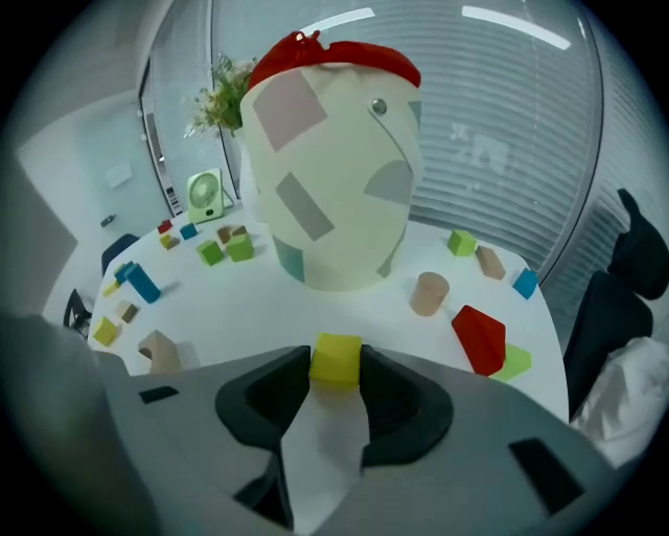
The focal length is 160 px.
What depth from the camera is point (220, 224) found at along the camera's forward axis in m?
0.36

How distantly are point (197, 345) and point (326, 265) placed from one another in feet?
0.51

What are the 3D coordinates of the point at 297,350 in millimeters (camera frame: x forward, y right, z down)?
(95, -25, 54)

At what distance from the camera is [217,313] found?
150 mm

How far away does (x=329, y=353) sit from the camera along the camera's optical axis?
0.10 meters

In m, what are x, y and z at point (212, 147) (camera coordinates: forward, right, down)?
(0.477, -0.531, -0.521)

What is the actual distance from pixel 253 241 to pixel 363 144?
250mm

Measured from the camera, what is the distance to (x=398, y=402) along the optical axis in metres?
0.06

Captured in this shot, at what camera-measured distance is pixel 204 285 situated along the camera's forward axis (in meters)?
0.19

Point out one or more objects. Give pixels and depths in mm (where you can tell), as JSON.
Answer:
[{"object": "wooden cylinder", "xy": [427, 293], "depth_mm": 123}, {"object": "red wedge", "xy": [481, 338]}, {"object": "yellow block", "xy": [337, 360], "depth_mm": 88}]

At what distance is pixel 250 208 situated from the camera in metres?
0.31

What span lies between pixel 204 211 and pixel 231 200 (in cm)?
10.4

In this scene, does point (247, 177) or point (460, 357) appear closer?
point (460, 357)

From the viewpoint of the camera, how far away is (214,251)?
0.22m

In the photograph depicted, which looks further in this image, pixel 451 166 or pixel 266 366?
pixel 451 166

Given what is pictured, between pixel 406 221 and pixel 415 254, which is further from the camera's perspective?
pixel 415 254

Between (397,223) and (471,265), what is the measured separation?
0.497 feet

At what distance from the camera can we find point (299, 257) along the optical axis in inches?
5.87
